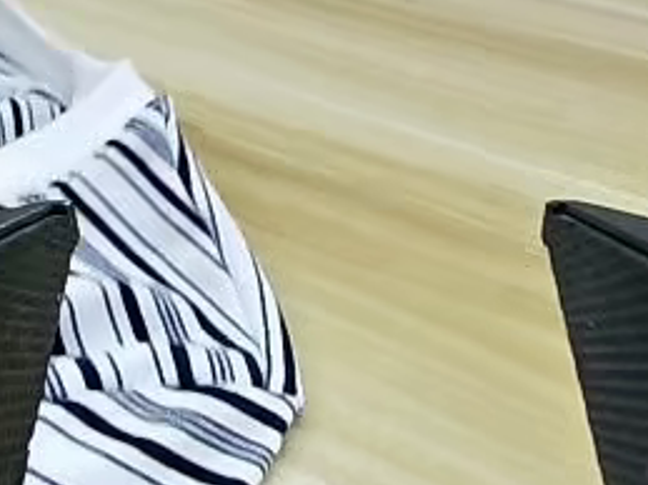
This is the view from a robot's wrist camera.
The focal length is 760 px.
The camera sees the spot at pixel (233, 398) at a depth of 17cm.
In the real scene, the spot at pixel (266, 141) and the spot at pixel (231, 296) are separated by 8cm, point to point.
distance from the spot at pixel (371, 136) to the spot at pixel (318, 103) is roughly 3cm
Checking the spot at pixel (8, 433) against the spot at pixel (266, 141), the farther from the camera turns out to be the spot at pixel (266, 141).
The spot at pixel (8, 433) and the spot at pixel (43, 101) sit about 20cm from each other.
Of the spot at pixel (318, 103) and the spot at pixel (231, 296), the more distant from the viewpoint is the spot at pixel (318, 103).
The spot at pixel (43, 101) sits 26cm from the camera.
